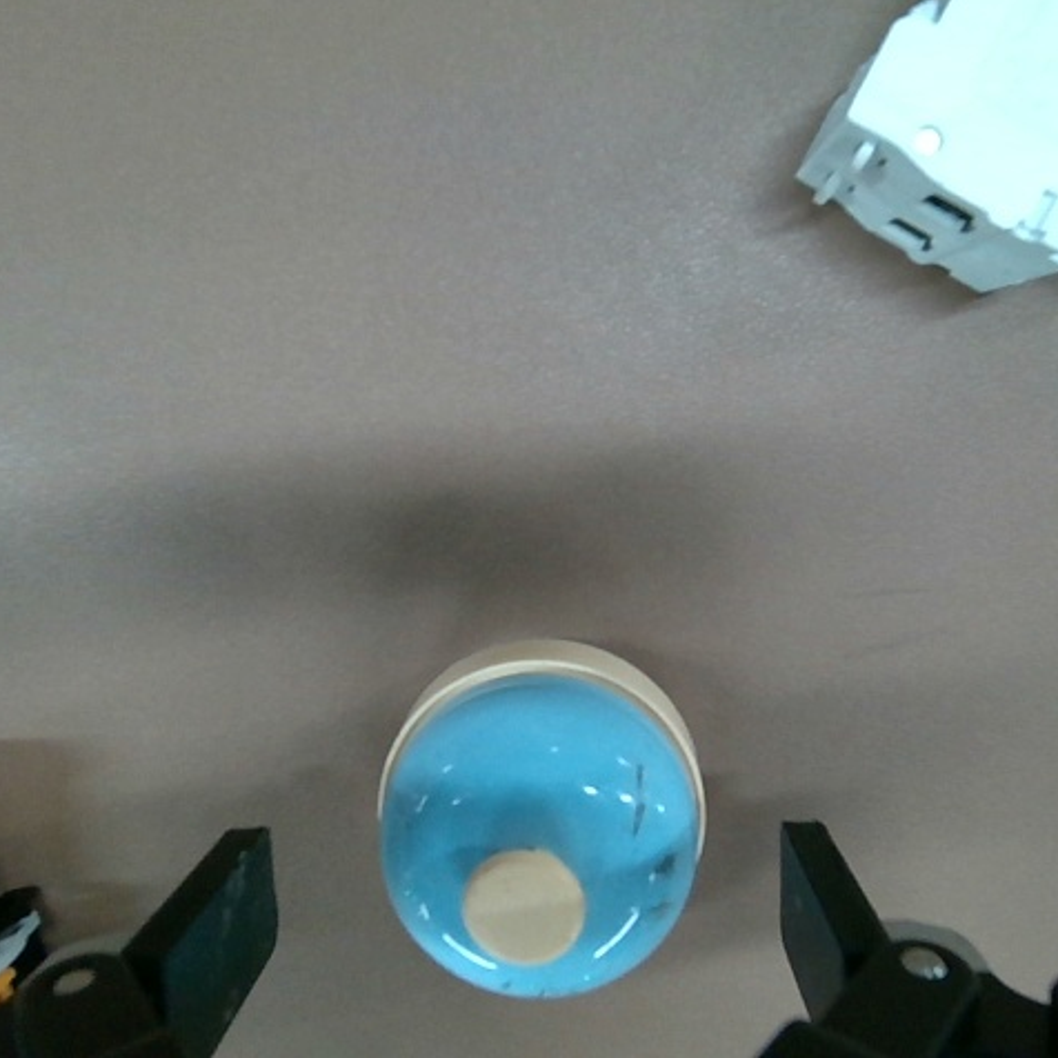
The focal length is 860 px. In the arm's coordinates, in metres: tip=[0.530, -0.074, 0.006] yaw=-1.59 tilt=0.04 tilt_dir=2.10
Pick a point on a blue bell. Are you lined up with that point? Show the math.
Blue bell: pixel (545, 819)
Spot straight below the gripper: (526, 841)
Error right in the picture ≈ 0.006 m
Error up in the picture ≈ 0.015 m
Picture right, in the arm's axes = (cos(yaw), sin(yaw)) = (cos(-1.59), sin(-1.59)) = (-0.019, -1.000)
Picture up, in the arm's axes = (-sin(yaw), cos(yaw)) = (1.000, -0.019)
Move = error right * picture right + error up * picture up = 0.006 * (-0.019, -1.000) + 0.015 * (1.000, -0.019) = (0.015, -0.006) m
Target = tip + move = (0.530, -0.074) + (0.015, -0.006) = (0.545, -0.080) m
Length of the move = sqrt(0.015^2 + (-0.006)^2) = 0.016 m
Lined up (within 0.02 m)? 0.016 < 0.02, so yes
